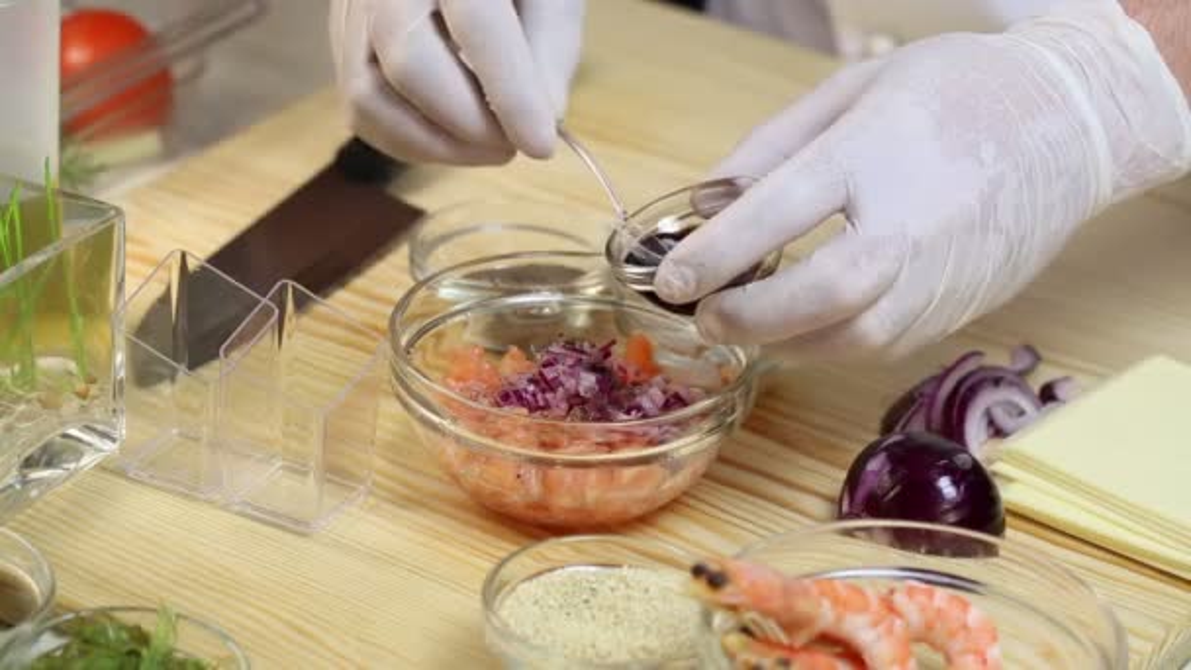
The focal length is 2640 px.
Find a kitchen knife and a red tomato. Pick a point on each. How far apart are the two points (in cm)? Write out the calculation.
Kitchen knife: at (286, 253), depth ≈ 110.6 cm
Red tomato: at (106, 46), depth ≈ 131.1 cm
Offset across the image ≈ 15.8 cm
Depth offset = 131.1 - 110.6 = 20.5 cm
Straight-line distance = √(offset across the image² + depth offset²) = √(15.8² + 20.5²) = 25.9 cm
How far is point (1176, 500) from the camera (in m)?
0.974
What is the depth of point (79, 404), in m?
0.953
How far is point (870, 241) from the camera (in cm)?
94.7
